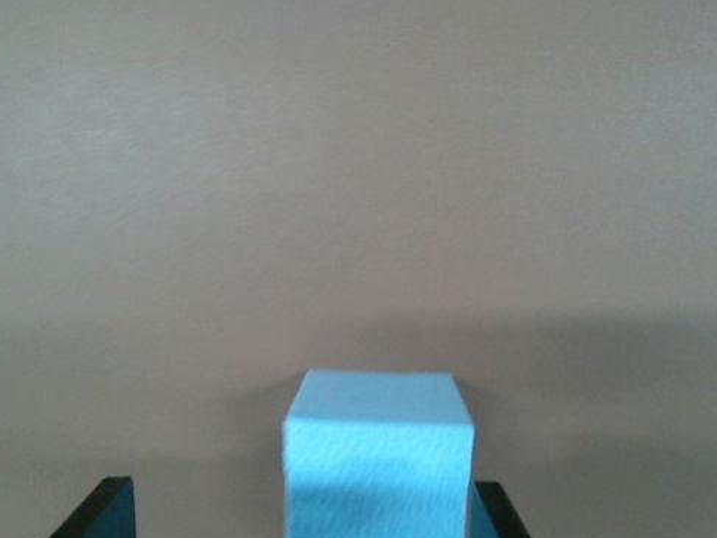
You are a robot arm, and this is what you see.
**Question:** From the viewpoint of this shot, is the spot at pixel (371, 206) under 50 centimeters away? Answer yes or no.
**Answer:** yes

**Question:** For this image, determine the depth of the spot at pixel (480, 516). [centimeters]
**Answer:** 13.5

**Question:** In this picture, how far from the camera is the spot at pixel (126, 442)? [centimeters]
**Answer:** 24.1

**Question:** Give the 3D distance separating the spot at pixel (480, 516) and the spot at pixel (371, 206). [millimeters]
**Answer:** 130

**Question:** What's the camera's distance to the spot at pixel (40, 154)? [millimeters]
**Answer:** 233

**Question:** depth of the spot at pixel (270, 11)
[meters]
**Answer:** 0.227

